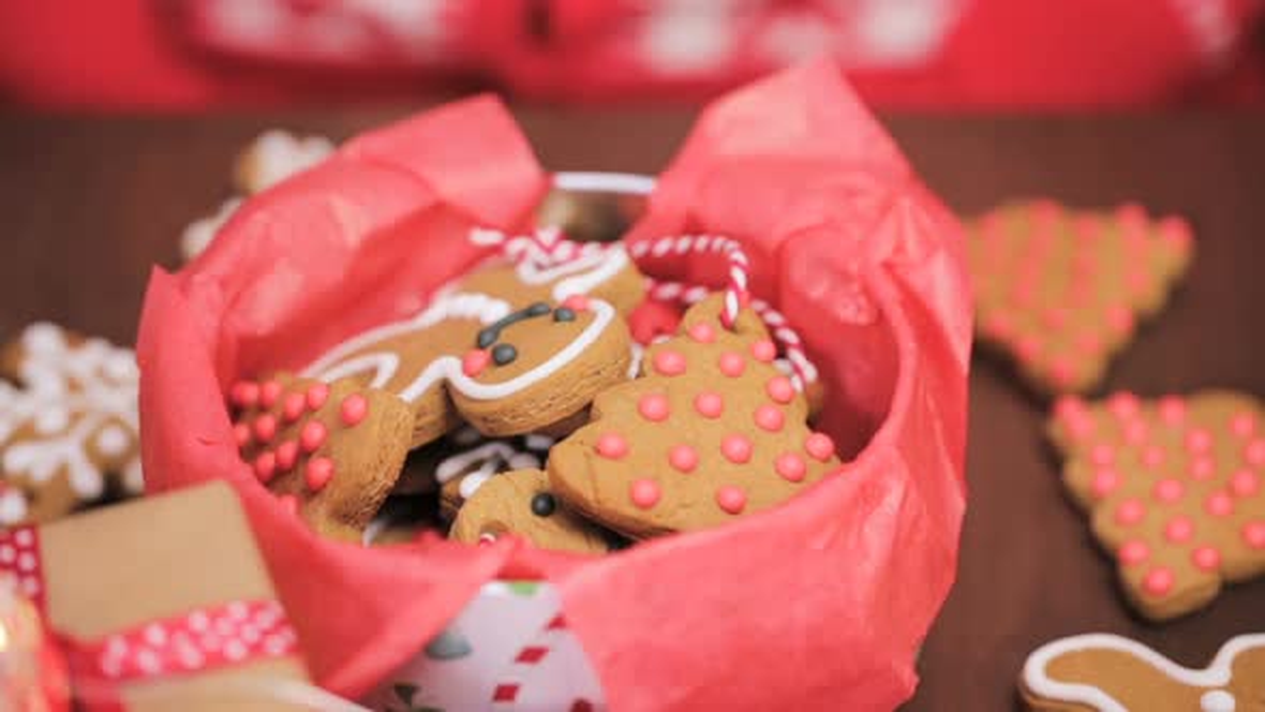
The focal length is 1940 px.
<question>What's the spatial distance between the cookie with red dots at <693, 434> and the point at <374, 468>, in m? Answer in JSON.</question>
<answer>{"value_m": 0.069}</answer>
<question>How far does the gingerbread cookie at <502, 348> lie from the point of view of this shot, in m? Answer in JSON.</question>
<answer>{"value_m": 0.427}</answer>
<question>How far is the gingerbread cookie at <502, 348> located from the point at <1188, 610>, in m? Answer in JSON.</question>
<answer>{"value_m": 0.180}</answer>
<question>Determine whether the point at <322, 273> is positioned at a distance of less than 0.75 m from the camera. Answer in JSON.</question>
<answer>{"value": true}</answer>
